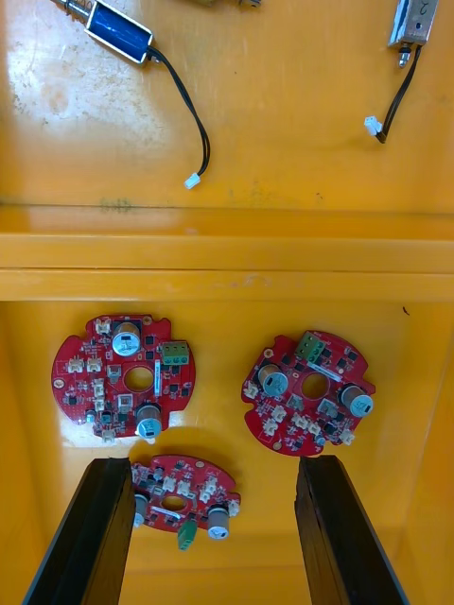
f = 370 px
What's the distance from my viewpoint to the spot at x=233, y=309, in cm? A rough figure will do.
24 centimeters
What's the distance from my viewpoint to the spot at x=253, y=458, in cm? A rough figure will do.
28 centimeters
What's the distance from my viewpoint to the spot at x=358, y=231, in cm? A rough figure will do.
18 centimeters
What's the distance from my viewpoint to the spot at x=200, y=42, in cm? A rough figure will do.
19 centimeters
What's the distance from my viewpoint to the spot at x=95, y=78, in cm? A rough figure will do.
19 centimeters
